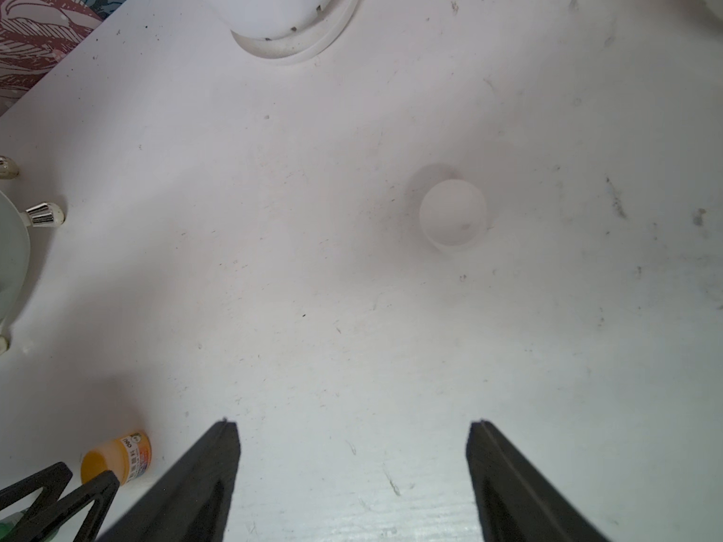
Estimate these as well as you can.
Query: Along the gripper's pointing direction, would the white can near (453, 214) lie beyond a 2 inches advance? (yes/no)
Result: yes
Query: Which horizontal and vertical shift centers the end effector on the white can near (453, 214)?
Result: right 2.0 inches and up 1.3 inches
